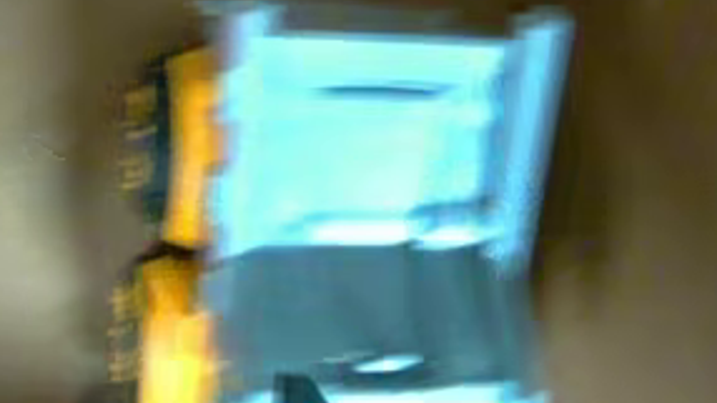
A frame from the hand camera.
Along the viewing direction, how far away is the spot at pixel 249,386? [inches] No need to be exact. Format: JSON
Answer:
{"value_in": 5}
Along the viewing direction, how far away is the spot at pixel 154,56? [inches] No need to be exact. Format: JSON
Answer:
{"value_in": 7}
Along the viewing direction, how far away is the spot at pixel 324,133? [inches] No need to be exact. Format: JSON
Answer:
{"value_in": 5}
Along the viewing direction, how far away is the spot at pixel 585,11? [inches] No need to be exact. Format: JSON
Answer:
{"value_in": 7}
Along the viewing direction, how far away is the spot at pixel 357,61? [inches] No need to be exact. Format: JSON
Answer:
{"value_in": 5}
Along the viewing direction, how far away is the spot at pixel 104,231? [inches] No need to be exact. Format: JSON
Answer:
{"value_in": 7}
